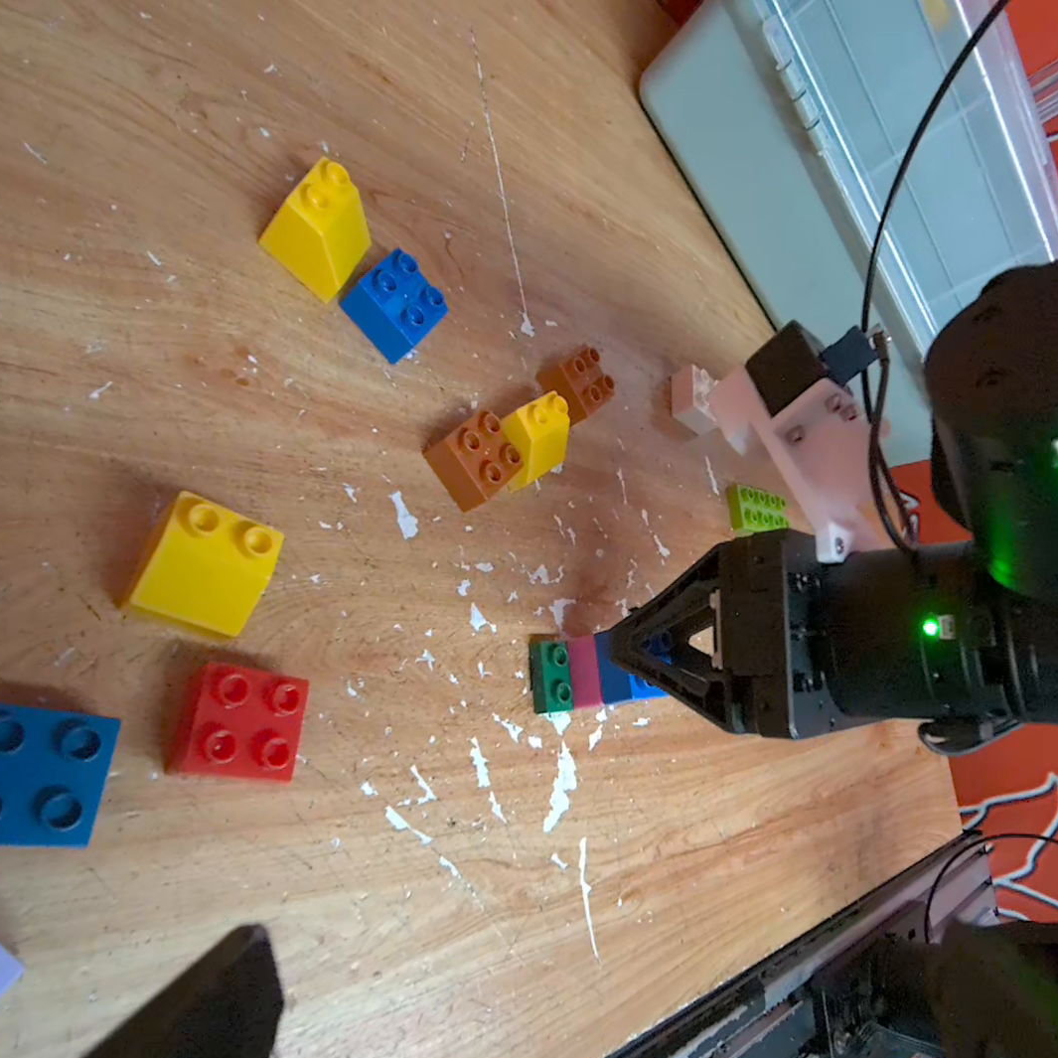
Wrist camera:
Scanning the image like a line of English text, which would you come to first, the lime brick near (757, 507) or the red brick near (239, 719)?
the red brick
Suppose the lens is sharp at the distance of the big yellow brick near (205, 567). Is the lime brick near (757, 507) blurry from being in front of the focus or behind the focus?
behind the focus
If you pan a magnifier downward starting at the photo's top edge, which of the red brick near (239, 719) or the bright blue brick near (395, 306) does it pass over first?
the bright blue brick
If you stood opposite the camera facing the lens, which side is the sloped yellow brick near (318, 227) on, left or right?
right
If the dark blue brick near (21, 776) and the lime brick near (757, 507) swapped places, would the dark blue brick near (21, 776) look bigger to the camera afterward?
no
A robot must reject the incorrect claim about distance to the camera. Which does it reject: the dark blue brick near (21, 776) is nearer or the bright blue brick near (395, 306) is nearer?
the bright blue brick is nearer
